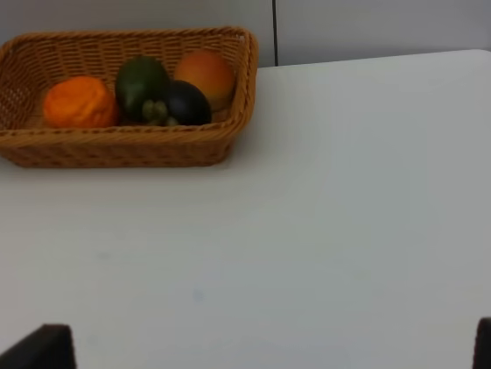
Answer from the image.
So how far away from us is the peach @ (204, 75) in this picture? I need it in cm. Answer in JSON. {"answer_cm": 57.2}
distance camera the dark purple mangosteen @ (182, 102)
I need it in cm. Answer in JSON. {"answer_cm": 51.9}
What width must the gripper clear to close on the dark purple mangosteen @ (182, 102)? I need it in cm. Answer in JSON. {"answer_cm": 4.2}
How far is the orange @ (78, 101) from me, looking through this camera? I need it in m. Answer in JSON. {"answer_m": 0.537}
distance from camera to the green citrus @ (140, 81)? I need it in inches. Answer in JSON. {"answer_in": 22.0}
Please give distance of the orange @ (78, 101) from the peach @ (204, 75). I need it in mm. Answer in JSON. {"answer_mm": 132}
